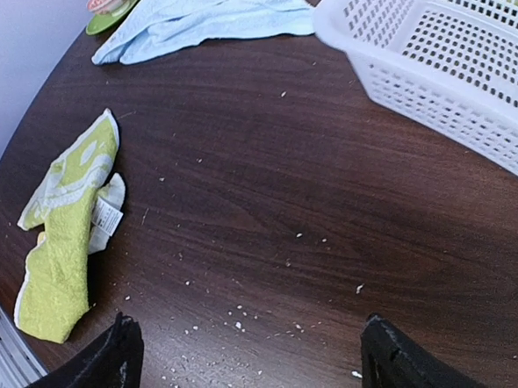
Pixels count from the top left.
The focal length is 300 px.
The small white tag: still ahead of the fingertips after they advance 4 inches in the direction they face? Yes.
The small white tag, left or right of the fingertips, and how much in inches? 6 to the left
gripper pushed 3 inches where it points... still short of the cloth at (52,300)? Yes.
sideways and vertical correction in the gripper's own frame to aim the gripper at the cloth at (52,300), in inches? 9 to the left, 6 down
